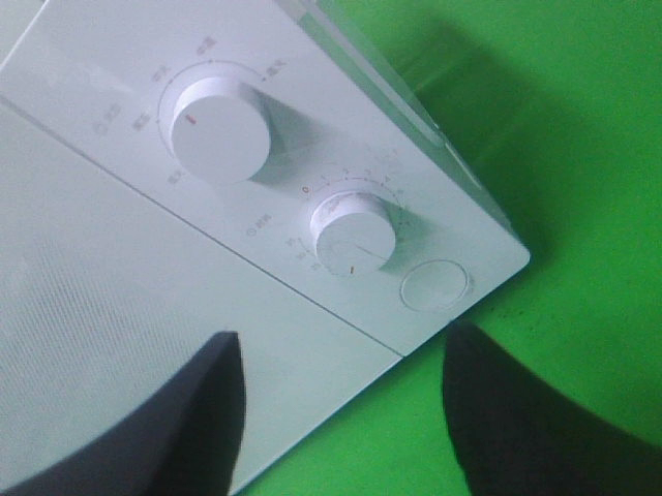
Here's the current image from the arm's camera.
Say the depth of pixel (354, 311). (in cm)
27.1 centimeters

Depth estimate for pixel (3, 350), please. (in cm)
25.4 centimeters

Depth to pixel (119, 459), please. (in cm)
6.7 centimeters

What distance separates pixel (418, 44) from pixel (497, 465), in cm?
52.5 centimeters

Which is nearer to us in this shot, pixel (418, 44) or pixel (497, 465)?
pixel (497, 465)

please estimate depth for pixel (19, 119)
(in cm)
19.5 centimeters

